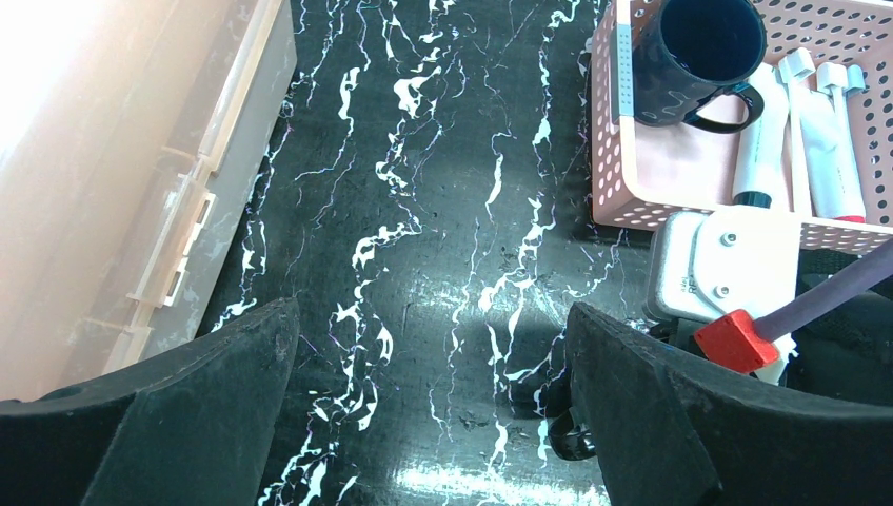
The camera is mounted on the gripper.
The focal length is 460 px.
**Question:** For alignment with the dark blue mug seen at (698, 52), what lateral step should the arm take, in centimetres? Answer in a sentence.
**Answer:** The left/right displacement of the dark blue mug seen at (698, 52) relative to the tool tip is 23.8 centimetres to the right.

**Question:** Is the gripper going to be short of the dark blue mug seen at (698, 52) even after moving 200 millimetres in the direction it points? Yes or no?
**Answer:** yes

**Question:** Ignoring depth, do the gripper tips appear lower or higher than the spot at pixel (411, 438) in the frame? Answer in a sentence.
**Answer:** In the frame, the gripper tips appear higher than the spot at pixel (411, 438).

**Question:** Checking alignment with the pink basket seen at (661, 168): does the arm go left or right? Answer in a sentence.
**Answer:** Horizontally, the pink basket seen at (661, 168) is offset from the gripper to the right.

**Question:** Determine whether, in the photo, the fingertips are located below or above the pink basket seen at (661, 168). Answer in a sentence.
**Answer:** In the photo, the fingertips are below the pink basket seen at (661, 168).

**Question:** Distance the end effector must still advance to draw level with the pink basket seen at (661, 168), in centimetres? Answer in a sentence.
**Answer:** The approach-axis offset between the TCP and the pink basket seen at (661, 168) is 24.7 centimetres.

